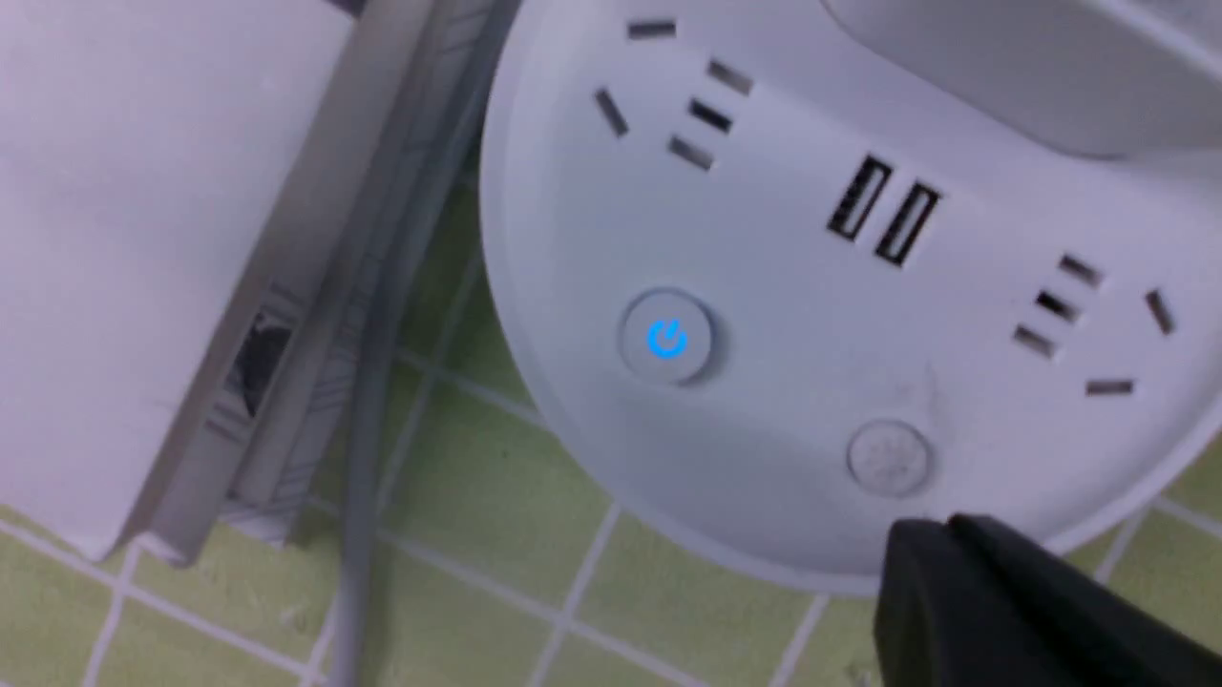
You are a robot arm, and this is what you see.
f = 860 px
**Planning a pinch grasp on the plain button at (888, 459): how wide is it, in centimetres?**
Looks like 1.4 cm.

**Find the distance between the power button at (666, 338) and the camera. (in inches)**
I'd say 5.6 in.

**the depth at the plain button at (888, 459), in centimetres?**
Its depth is about 14.4 cm.

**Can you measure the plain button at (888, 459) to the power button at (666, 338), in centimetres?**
About 4.2 cm.

